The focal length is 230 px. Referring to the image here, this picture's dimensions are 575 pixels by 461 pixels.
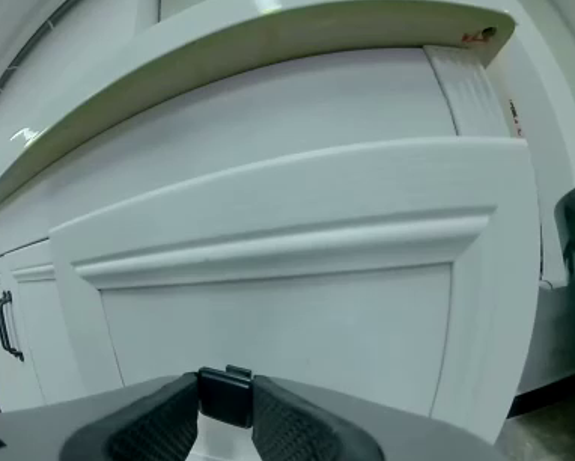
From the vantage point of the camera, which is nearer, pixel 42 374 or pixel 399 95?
pixel 399 95

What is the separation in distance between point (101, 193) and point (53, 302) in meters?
0.15

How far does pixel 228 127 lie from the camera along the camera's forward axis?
0.15 meters

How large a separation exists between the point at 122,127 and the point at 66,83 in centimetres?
7.6

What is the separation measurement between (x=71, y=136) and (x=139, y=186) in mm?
109

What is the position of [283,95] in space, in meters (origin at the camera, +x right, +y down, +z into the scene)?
(0.001, -0.092, 0.150)

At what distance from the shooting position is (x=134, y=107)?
0.519ft

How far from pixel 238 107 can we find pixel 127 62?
0.09m

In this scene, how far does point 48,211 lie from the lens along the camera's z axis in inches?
6.80

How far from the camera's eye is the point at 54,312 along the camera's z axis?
165 millimetres

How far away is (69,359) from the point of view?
6.38 inches

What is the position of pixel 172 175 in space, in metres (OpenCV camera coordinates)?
(-0.083, -0.043, 0.154)

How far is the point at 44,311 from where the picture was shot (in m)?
0.17

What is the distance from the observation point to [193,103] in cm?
15.6

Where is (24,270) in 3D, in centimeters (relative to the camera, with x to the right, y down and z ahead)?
(-34.9, 4.2, 17.6)

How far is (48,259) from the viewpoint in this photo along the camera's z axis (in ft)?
0.55

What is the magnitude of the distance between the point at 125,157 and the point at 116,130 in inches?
1.35

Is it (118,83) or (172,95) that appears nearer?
(118,83)

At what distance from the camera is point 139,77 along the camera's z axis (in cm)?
13.3

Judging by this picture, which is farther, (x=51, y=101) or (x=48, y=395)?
(x=48, y=395)

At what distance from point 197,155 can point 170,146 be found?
2.7cm
